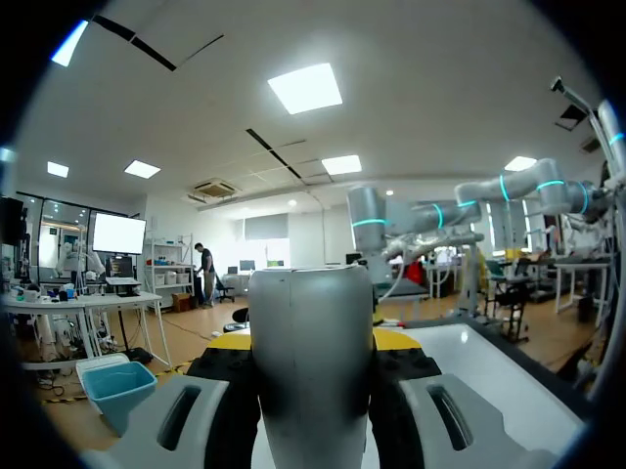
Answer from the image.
> Compute the depth of the probe located at (311,371) in camera coordinates.
0.07 meters
> Between the point at (291,132) and the probe located at (311,371), how far is it?
2.74 meters
> Estimate how far the point at (394,226) lies from the point at (245,143) in the physical scene.
2.60 meters
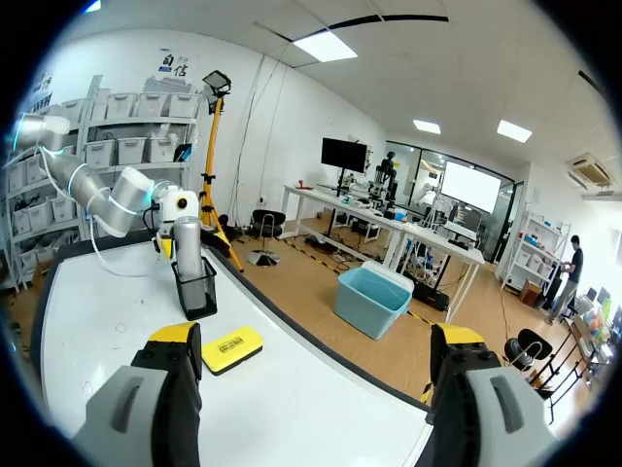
> Compute the depth of the eraser located at (231,348) in camera coordinates.
0.28 meters
> Between the eraser located at (231,348) and the point at (346,146), how far is it?
2.48 meters
> Estimate how far the point at (335,406) lies from the point at (263,184) in the physical scene.
3.02 meters
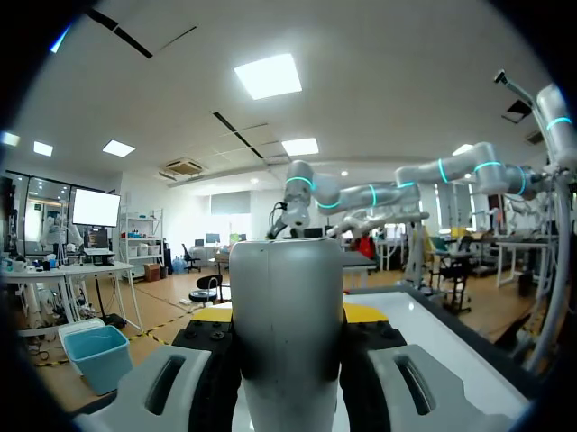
> Compute the depth of the probe located at (288,332) in camera coordinates.
0.07 meters
> Between the probe located at (288,332) and the point at (333,136), how far is it?
3.33 meters
> Estimate how far the point at (351,176) lies from the point at (149,122) in the physical scene.
4.54 meters
